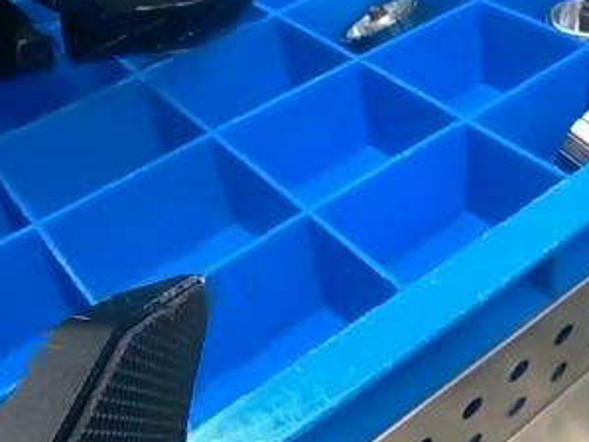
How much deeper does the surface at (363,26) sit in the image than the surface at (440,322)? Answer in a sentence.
It's 15 centimeters deeper.
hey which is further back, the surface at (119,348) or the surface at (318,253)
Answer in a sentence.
I think the surface at (318,253).
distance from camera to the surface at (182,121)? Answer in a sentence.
The camera is 27 centimeters from the surface at (182,121).
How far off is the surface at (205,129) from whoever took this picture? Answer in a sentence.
That's 26 centimeters.
